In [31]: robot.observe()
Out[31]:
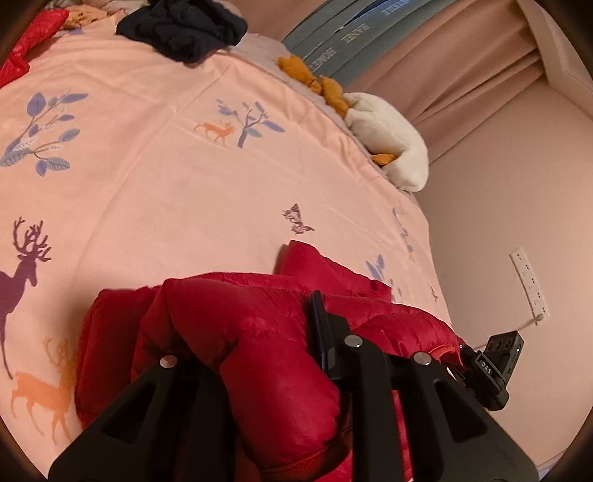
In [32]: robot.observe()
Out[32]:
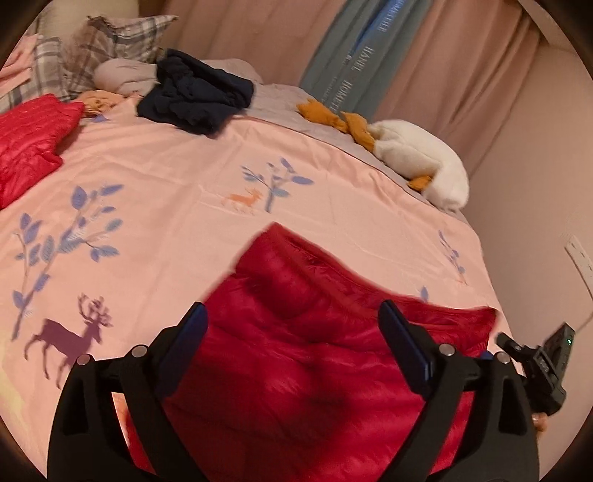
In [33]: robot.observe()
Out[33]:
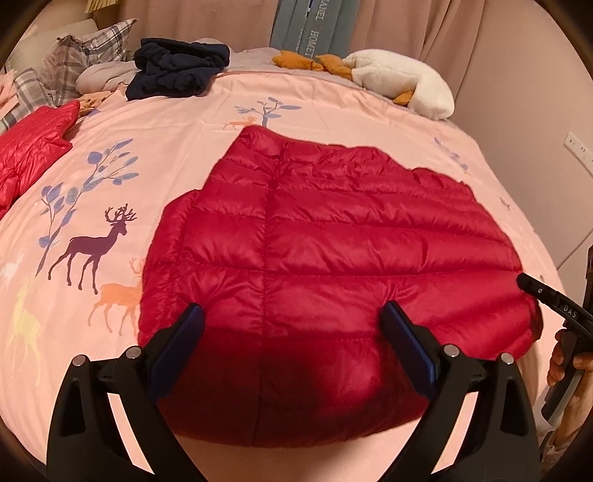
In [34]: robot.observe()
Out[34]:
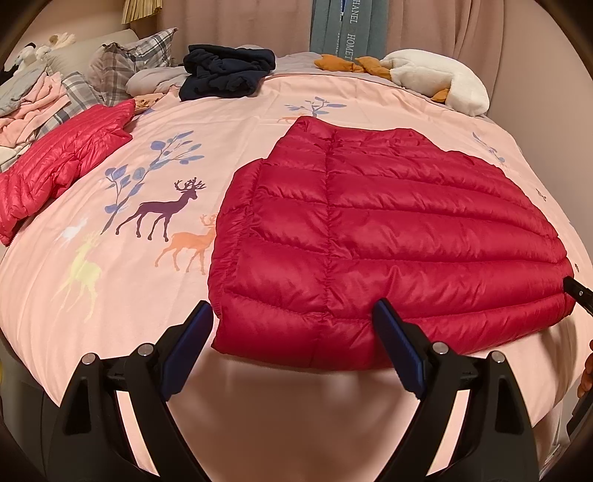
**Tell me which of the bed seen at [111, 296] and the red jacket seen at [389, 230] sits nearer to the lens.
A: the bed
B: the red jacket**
B

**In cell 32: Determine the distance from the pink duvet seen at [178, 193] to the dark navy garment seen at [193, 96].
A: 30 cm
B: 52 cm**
A

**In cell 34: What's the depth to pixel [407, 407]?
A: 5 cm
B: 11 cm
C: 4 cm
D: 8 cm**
B

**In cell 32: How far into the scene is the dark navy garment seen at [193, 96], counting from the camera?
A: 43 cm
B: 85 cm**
A

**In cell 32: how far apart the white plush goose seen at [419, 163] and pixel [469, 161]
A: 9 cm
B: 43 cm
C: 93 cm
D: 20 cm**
C

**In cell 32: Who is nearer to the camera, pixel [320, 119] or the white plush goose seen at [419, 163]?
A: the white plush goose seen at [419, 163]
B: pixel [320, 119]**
A

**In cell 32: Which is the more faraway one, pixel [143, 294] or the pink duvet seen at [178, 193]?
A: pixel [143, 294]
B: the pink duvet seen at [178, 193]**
B

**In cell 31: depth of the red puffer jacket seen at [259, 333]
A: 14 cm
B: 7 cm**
B

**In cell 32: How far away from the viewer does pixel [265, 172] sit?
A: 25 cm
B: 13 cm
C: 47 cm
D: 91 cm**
C

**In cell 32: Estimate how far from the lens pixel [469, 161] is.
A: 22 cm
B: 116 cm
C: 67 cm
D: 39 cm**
B

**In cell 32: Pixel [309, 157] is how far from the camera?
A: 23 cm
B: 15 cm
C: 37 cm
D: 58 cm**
D

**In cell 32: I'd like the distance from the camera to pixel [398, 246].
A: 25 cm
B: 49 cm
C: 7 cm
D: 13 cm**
B

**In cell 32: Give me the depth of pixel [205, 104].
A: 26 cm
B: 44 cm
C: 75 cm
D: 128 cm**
B

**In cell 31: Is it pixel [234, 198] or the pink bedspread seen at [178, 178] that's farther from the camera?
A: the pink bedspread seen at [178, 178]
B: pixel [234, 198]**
B

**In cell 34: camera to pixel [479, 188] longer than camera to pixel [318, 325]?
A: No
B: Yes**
B

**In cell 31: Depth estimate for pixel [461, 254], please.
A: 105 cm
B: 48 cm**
A

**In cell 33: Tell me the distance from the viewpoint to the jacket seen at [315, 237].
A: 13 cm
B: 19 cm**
A

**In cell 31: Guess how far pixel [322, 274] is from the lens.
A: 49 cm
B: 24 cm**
B

